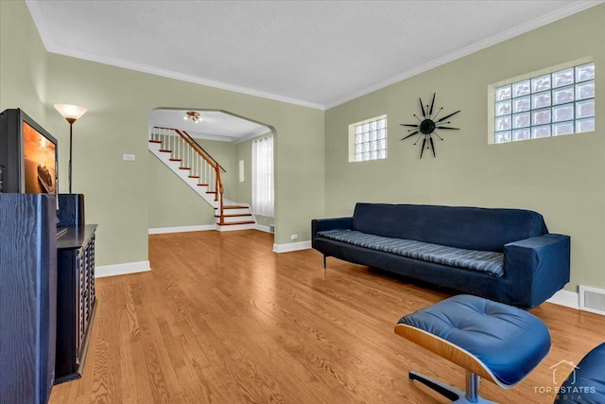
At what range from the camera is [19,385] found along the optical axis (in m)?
1.02

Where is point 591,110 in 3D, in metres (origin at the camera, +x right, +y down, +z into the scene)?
(2.49, -0.79, 2.44)

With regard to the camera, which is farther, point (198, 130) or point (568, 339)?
point (198, 130)

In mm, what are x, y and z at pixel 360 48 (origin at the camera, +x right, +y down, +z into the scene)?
(656, -1729, 3189)

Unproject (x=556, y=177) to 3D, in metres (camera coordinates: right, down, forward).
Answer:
(2.31, -0.22, 2.57)

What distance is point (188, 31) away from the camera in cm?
282

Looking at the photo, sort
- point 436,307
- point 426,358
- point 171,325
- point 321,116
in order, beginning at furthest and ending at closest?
1. point 321,116
2. point 171,325
3. point 426,358
4. point 436,307

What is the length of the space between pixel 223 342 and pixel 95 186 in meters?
2.68

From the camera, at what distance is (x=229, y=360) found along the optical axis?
5.62 ft

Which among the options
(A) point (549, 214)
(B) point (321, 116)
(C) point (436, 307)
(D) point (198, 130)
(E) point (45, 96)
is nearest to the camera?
(C) point (436, 307)

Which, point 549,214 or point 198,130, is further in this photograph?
point 198,130

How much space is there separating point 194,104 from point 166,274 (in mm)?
2330

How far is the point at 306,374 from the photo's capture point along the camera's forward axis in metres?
1.58

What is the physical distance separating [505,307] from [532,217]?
1.63 meters

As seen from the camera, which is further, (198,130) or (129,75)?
(198,130)

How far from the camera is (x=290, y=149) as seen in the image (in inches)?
195

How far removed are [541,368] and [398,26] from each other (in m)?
2.94

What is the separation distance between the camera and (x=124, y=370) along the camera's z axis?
63.9 inches

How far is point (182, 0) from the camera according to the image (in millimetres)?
2369

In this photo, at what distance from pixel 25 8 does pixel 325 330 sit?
3.54m

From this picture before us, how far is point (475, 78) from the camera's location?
3.14 m

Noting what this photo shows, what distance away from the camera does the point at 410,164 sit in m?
3.81

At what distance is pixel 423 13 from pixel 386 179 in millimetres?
2100
